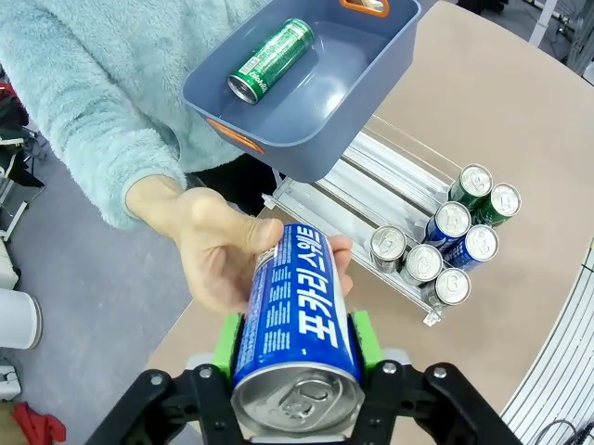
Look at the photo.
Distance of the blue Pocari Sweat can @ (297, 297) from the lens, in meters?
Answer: roughly 0.134m
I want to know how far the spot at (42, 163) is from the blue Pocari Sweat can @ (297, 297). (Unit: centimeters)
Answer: roughly 280.9cm
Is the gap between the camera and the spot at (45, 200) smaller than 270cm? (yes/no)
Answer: yes
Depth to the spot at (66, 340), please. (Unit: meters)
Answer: roughly 1.586m
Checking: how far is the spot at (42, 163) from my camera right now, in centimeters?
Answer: roughly 203.6cm
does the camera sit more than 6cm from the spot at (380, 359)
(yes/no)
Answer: yes
